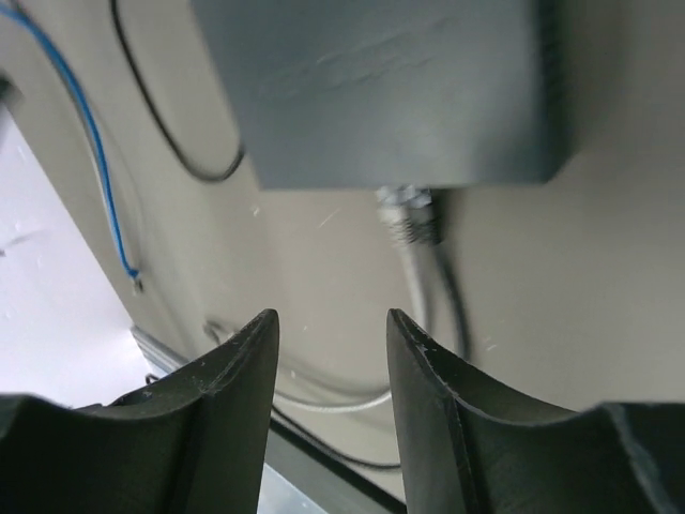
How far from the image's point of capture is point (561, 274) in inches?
7.01

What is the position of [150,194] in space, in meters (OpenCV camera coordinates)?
(-0.199, -0.067, 0.427)

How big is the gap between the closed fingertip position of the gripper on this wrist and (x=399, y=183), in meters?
0.063

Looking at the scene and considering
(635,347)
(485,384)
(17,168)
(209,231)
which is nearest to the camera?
(485,384)

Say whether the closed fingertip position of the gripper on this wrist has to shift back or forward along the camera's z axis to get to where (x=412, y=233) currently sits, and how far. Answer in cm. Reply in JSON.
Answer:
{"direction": "forward", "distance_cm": 5.3}

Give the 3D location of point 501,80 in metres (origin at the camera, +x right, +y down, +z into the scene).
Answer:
(0.048, -0.055, 0.128)

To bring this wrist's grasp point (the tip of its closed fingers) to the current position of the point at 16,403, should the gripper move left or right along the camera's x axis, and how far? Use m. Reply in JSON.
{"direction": "left", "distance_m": 0.023}

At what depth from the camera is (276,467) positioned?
639 mm

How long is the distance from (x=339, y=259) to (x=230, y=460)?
199mm

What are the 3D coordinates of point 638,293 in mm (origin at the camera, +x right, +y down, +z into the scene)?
(115, 14, 161)

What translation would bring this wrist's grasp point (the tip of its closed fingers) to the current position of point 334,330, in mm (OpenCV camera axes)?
(-4, 35, 174)

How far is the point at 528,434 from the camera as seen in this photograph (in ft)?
0.139

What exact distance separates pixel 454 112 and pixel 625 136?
0.057m

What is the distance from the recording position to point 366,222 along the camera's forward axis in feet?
0.784

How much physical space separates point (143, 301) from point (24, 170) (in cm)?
34.0

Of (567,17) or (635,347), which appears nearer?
(567,17)

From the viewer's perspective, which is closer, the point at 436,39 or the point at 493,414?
the point at 493,414

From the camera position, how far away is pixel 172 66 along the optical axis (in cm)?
28.5

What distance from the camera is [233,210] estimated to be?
0.331 metres

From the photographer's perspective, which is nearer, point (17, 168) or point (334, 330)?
point (334, 330)

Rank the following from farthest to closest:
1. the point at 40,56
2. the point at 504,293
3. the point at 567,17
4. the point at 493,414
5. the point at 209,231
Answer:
the point at 40,56 > the point at 209,231 > the point at 504,293 > the point at 567,17 > the point at 493,414

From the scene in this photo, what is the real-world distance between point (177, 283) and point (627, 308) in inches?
18.51

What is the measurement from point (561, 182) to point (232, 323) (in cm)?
37.5

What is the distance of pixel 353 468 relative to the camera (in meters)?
0.451

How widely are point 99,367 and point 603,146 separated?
3.282 feet

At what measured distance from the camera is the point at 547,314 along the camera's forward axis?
7.58 inches

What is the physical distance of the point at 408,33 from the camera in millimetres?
139
